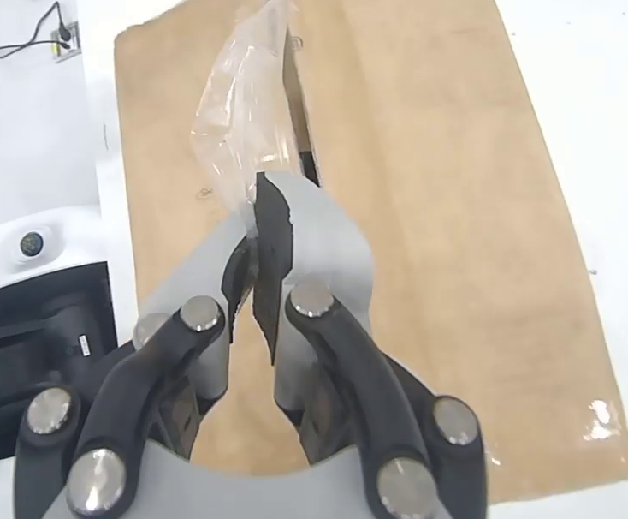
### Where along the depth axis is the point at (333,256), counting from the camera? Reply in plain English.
The depth is 9.8 cm.

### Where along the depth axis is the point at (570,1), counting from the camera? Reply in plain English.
The depth is 37.4 cm.

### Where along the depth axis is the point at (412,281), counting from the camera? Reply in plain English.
The depth is 22.6 cm.

